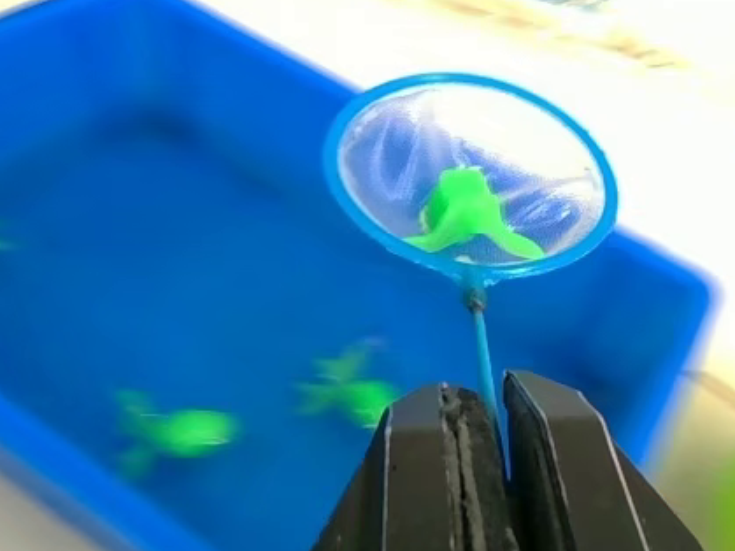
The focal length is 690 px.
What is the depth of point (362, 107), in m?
0.185
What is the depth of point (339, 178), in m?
0.170
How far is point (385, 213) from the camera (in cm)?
16.9
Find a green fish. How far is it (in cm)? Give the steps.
Position in the image: (190, 434)
Endpoints: (130, 435), (237, 429)
Apparent span = √((237 - 130)² + (435 - 429)²) = 107 px
Real span ≈ 3.4 cm
Depth = focal length · real span / apparent span = 690 · 3.4 / 107 = 21.9 cm
